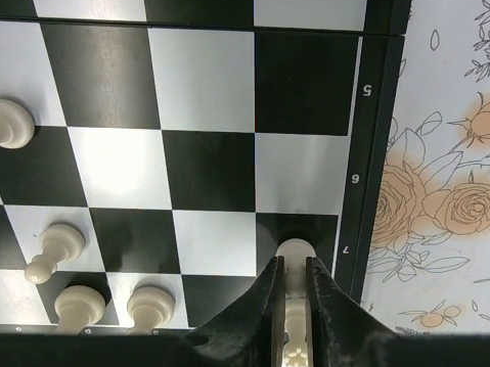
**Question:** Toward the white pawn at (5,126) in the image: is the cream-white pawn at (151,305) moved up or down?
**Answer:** Up

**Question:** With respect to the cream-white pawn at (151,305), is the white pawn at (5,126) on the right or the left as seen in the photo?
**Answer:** Left

